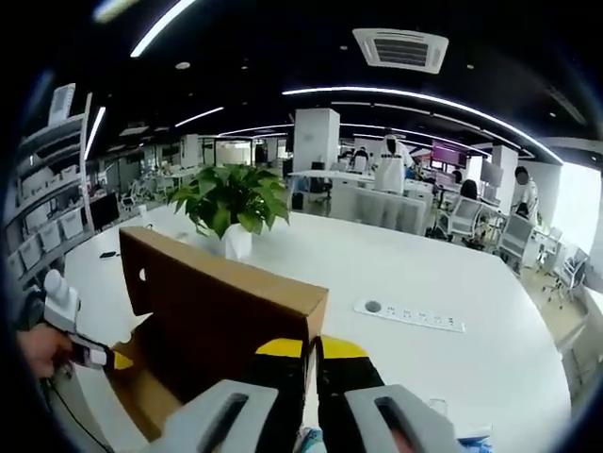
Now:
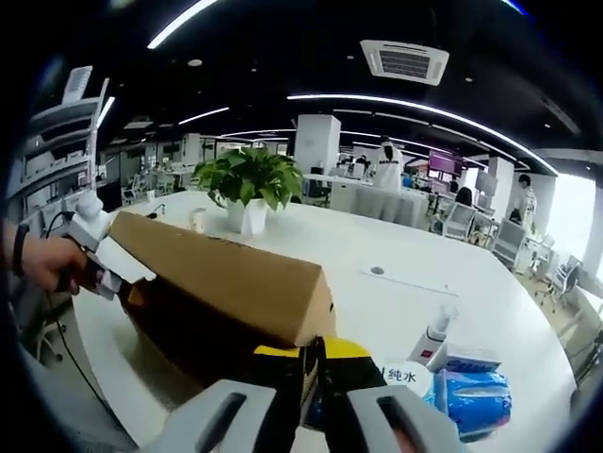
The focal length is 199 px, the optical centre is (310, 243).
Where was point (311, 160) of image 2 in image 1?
[311, 155]
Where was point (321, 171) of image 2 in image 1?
[322, 166]
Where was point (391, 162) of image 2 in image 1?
[394, 157]
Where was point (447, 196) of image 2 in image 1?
[451, 189]
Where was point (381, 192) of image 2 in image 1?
[382, 195]
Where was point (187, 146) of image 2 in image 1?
[186, 148]
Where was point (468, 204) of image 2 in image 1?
[473, 197]
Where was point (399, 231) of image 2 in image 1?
[400, 242]
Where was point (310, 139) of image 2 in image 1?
[309, 133]
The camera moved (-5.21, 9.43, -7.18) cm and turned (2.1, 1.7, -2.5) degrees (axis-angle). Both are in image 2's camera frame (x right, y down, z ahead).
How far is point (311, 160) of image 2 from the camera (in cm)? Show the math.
In image 1: (311, 155)
Lens distortion: too large to triangulate
Estimated depth ~ 530.2 cm
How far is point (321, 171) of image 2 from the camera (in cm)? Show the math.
In image 1: (322, 166)
Lens distortion: small
Without the rotation = (322, 166) rotated by (-2.1, -1.7, 2.5) degrees = (319, 175)
Disparity in y = 175 - 171 = 4 px, too small to triangulate
Estimated depth ~ 525.9 cm
